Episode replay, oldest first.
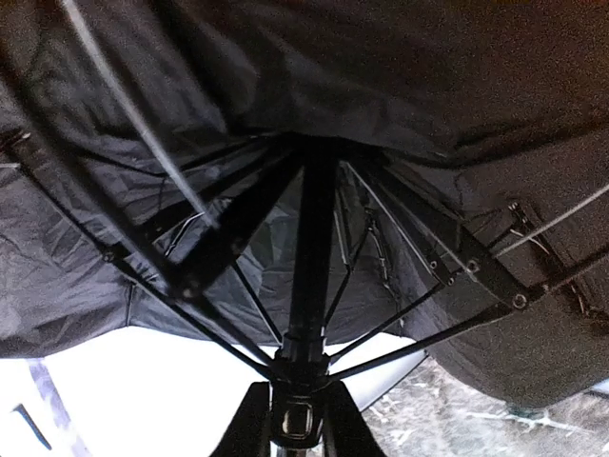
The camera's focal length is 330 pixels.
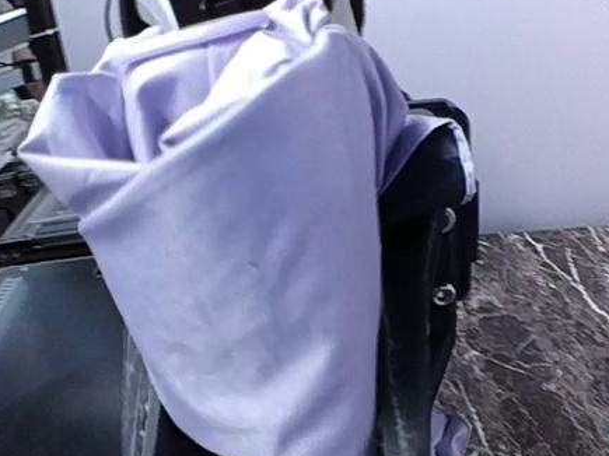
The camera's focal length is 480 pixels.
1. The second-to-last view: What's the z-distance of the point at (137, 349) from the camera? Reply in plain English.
Judging by eye, the point at (137, 349) is 0.489 metres from the camera.
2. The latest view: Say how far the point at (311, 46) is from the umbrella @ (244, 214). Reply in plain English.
The 3D distance between the point at (311, 46) and the umbrella @ (244, 214) comes to 0.019 metres.
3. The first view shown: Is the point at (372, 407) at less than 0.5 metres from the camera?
No
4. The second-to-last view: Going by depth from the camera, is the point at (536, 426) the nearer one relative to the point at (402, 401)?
Yes
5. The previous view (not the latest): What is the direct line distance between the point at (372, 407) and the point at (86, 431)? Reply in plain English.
From the point at (372, 407) to the point at (86, 431) it is 0.593 metres.
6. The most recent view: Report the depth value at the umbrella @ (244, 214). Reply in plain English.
The umbrella @ (244, 214) lies at roughly 0.048 metres from the camera.
